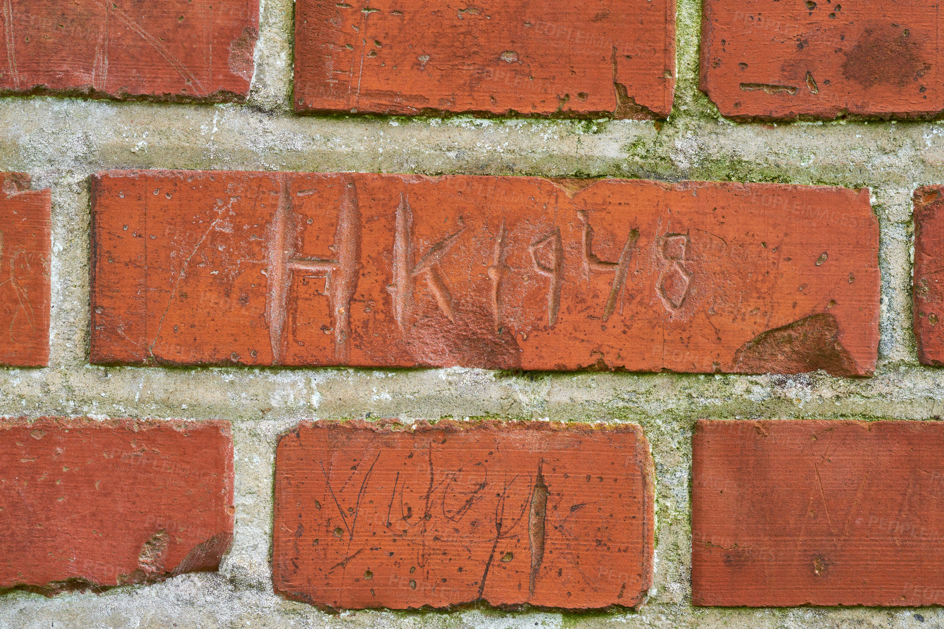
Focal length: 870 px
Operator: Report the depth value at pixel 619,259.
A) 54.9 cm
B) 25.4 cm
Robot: B
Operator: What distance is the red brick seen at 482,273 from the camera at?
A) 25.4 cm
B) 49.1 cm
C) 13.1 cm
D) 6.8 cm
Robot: A
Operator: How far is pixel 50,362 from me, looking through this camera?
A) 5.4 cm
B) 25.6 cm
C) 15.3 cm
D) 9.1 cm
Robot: B
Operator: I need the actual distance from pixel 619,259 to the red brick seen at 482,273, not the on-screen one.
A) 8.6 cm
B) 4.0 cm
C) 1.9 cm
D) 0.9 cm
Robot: B
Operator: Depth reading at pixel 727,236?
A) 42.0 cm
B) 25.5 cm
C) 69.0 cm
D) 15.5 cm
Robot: B
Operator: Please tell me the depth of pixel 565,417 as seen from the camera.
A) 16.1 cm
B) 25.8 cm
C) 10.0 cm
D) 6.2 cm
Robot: B
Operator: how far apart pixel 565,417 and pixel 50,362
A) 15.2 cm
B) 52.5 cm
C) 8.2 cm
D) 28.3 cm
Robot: A
